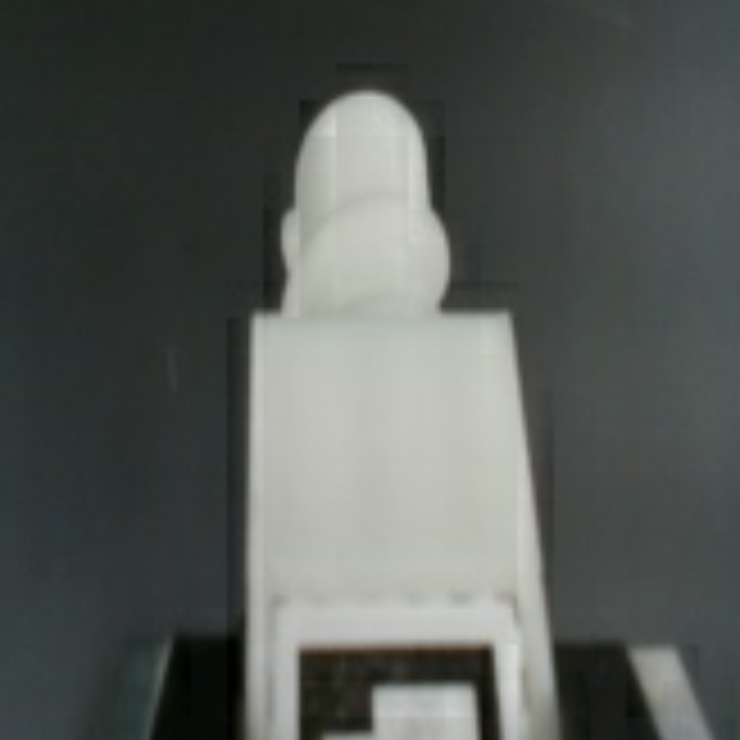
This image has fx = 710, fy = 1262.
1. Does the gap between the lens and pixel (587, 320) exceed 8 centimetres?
yes
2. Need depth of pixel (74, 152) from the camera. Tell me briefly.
16.6 centimetres, roughly.
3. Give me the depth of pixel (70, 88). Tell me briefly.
Depth: 16.6 centimetres.
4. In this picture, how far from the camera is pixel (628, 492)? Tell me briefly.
18.7 centimetres, roughly.
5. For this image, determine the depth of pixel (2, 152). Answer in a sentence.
It's roughly 16.3 centimetres from the lens.
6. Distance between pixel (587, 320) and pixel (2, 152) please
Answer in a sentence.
That's roughly 14.5 centimetres.
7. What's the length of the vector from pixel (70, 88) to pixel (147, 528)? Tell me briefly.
approx 6.1 centimetres
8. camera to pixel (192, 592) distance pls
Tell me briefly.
Around 16.7 centimetres.
